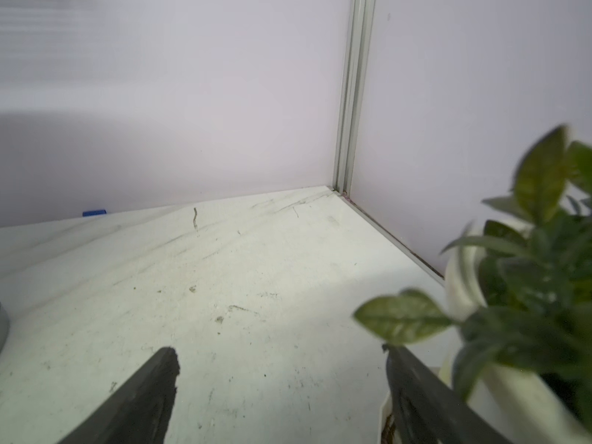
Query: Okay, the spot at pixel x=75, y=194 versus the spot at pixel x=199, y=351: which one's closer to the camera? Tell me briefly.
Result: That would be the spot at pixel x=199, y=351.
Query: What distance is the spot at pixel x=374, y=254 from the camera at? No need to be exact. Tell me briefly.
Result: The spot at pixel x=374, y=254 sits about 35cm away.
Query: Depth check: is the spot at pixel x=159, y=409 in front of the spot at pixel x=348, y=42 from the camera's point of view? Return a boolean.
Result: True
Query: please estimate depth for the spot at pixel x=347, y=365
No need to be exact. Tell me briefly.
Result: It's about 22cm away.
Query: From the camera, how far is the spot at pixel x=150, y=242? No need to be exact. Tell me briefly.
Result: About 35cm.
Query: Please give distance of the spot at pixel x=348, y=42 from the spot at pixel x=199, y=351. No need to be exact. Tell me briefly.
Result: About 52cm.
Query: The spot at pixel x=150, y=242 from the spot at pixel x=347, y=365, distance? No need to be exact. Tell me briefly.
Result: About 30cm apart.
